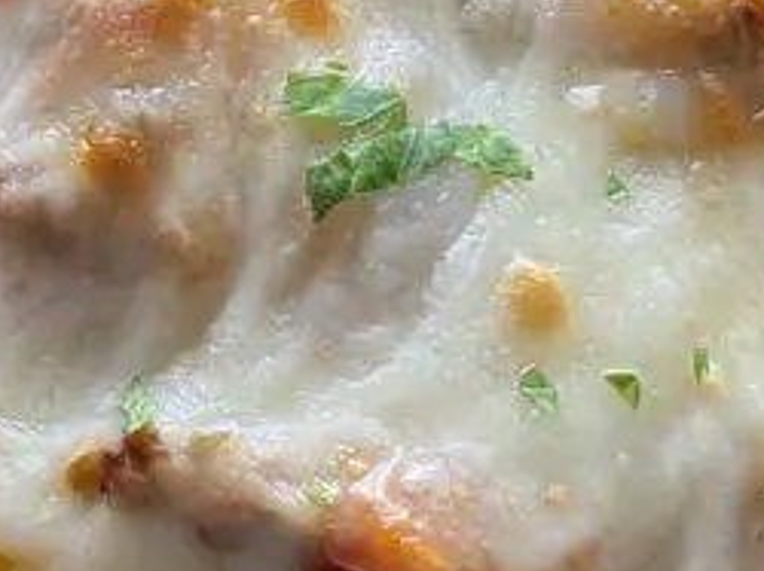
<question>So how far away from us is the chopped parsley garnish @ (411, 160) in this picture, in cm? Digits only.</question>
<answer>36.3</answer>
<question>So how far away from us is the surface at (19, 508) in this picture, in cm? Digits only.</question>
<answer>36.3</answer>
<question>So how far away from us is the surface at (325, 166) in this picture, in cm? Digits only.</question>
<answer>36.4</answer>
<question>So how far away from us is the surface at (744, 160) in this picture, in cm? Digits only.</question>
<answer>36.4</answer>
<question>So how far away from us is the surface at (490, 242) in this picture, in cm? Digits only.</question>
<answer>35.8</answer>
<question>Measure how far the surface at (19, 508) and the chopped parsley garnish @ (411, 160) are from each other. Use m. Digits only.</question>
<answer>0.043</answer>
